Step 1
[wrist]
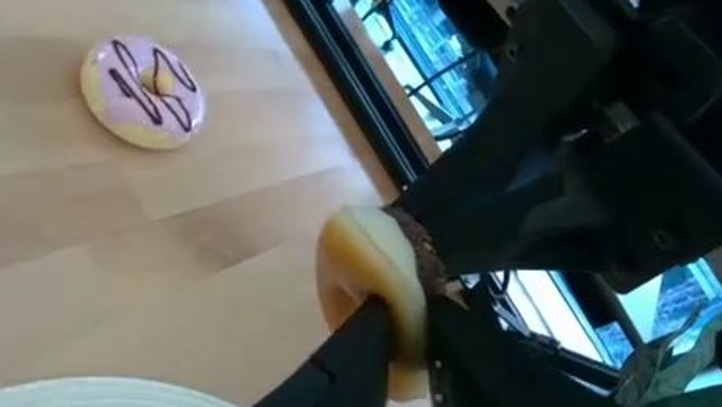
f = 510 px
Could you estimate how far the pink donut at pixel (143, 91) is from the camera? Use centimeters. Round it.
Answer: 33
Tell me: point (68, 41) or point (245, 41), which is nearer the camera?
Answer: point (68, 41)
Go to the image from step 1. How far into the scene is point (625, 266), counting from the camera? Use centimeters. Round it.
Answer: 14
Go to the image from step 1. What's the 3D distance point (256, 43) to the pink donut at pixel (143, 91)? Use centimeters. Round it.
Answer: 22
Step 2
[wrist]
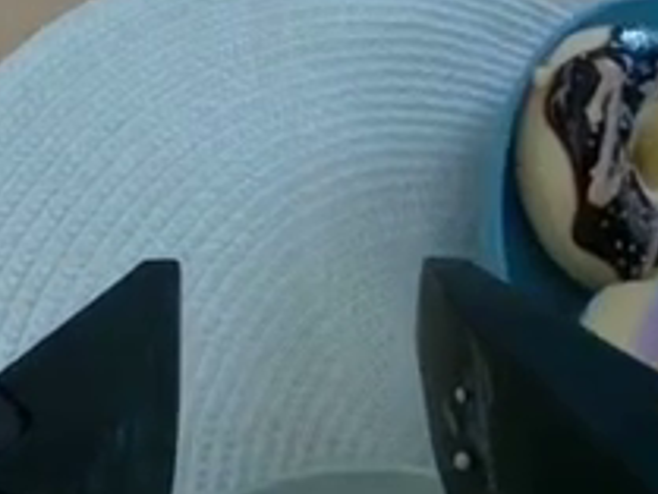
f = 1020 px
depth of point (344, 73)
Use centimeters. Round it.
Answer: 31
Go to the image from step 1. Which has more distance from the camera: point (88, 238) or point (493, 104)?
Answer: point (88, 238)
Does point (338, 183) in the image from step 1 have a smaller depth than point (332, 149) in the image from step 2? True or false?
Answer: false
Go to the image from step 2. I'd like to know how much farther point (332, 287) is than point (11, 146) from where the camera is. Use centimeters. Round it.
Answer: 4
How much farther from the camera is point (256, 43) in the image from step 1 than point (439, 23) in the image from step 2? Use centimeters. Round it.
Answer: 19
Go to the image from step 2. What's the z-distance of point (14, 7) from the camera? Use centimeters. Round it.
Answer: 26
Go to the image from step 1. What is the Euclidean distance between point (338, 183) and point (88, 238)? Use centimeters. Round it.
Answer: 27
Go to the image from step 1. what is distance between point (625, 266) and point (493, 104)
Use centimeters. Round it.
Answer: 6
